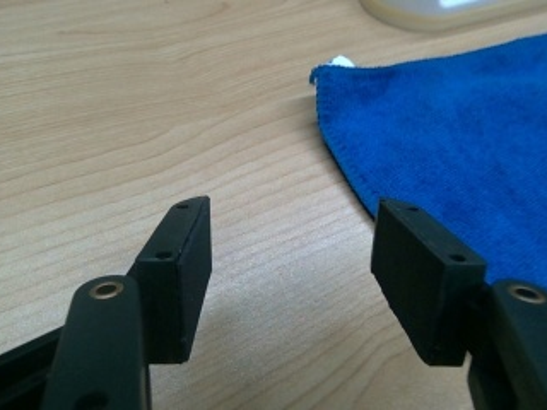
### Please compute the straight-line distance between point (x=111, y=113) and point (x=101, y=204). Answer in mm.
About 51 mm

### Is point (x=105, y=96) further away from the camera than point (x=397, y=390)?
Yes

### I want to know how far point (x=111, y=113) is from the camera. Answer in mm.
About 167 mm

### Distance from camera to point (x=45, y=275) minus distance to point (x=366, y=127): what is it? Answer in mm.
About -47 mm

